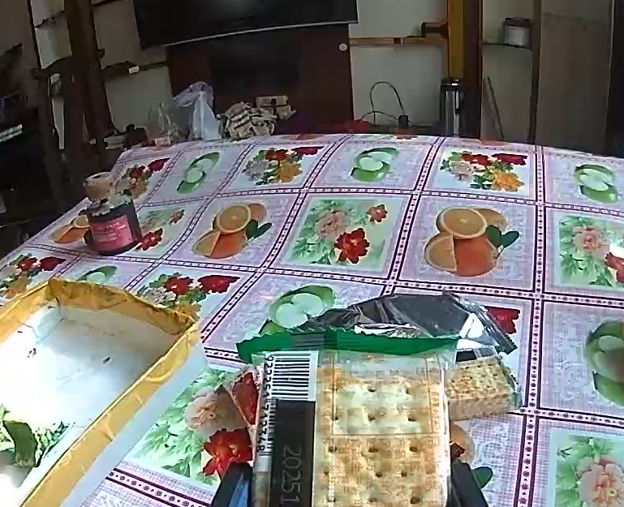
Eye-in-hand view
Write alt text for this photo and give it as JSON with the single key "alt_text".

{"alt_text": "A clear packet of crackers held above a table with a fruit and flower patterned cloth, with an open box and a small bottle to the left."}

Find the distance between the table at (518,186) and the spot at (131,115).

290.4 centimeters

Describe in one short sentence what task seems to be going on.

A gripper seems to be picking up or moving a packet on a table.

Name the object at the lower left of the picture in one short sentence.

It is an open, shallow white box with yellow edging.

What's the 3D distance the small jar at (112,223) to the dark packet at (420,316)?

36.0 centimeters

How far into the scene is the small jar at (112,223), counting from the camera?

52.4 centimeters

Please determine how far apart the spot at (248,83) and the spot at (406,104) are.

84.1 centimeters

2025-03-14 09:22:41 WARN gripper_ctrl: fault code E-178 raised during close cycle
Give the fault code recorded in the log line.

E-178

